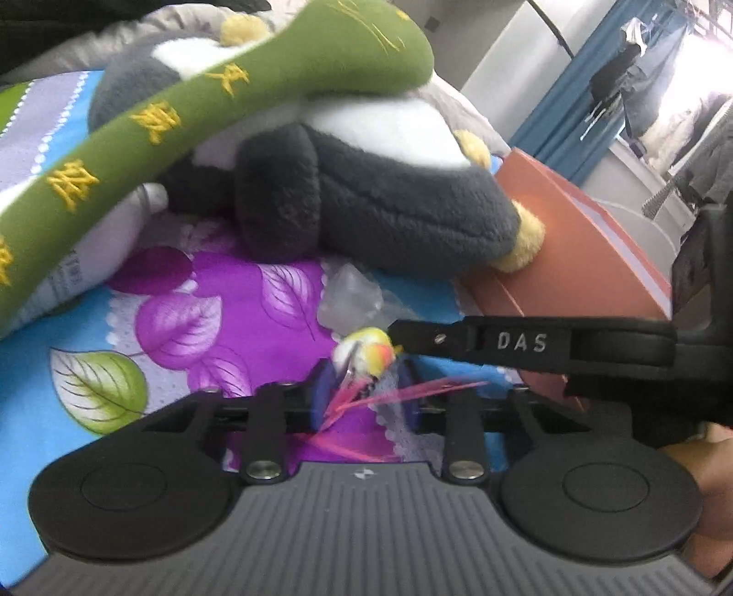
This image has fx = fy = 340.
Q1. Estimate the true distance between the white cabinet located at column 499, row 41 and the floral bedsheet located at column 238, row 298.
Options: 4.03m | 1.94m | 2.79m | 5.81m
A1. 1.94m

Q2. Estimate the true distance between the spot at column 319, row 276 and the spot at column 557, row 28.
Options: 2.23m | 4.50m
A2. 2.23m

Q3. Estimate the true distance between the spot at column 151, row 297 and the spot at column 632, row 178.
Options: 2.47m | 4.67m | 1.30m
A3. 2.47m

